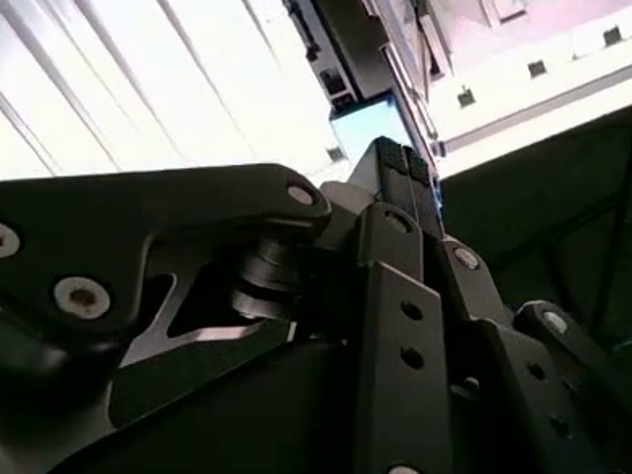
Query: Of the two, pixel column 21, row 125 and pixel column 20, row 237, which is closest to the camera?
A) pixel column 21, row 125 B) pixel column 20, row 237
Result: B) pixel column 20, row 237
Query: Order pixel column 416, row 249 and pixel column 248, row 128 by distance to the camera: which is closest?
A) pixel column 248, row 128 B) pixel column 416, row 249
Result: B) pixel column 416, row 249
Query: depth from camera for pixel column 422, row 440
A) 3.7 centimeters B) 7.2 centimeters
Result: B) 7.2 centimeters
Query: Which of these two is further from the camera: pixel column 10, row 280, pixel column 286, row 261?
A) pixel column 10, row 280 B) pixel column 286, row 261
Result: B) pixel column 286, row 261
Query: Quick check: how far is pixel column 416, row 249 from pixel column 248, row 128?
A) 26.4 centimeters B) 18.7 centimeters C) 13.3 centimeters
Result: A) 26.4 centimeters
